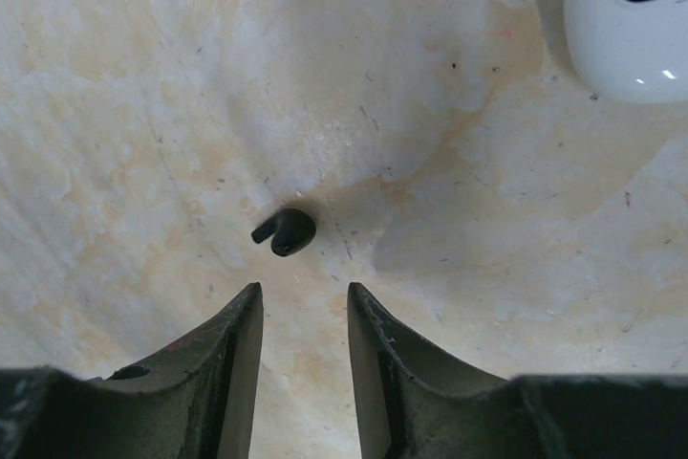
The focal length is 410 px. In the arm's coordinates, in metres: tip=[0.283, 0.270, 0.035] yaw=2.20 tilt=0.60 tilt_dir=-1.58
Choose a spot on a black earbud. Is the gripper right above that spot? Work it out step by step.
Black earbud: pixel (286, 232)
Going straight down, the gripper lands at: (329, 262)
Error right in the image ≈ -0.013 m
Error up in the image ≈ 0.016 m
Image right, in the arm's axes = (cos(yaw), sin(yaw)) = (cos(2.20), sin(2.20)) = (-0.589, 0.808)
Image up, in the arm's axes = (-sin(yaw), cos(yaw)) = (-0.808, -0.589)
Move = error right × image right + error up × image up = -0.013 × (-0.589, 0.808) + 0.016 × (-0.808, -0.589) = (-0.005, -0.020) m
Goal = tip + move = (0.283, 0.270) + (-0.005, -0.020) = (0.278, 0.250) m
Length of the move = √((-0.005)² + (-0.020)²) = 0.021 m
Lined up (within 0.02 m)? 0.021 ≥ 0.02, so no
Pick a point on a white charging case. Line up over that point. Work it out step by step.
White charging case: pixel (647, 48)
Going straight down, the gripper lands at: (329, 262)
Error right in the image ≈ 0.073 m
Error up in the image ≈ 0.085 m
Image right, in the arm's axes = (cos(yaw), sin(yaw)) = (cos(2.20), sin(2.20)) = (-0.589, 0.808)
Image up, in the arm's axes = (-sin(yaw), cos(yaw)) = (-0.808, -0.589)
Move = error right × image right + error up × image up = 0.073 × (-0.589, 0.808) + 0.085 × (-0.808, -0.589) = (-0.112, 0.009) m
Goal = tip + move = (0.283, 0.270) + (-0.112, 0.009) = (0.171, 0.279) m
Length of the move = √((-0.112)² + 0.009²) = 0.112 m
Lined up before moving (within 0.02 m)? 0.112 ≥ 0.02, so no
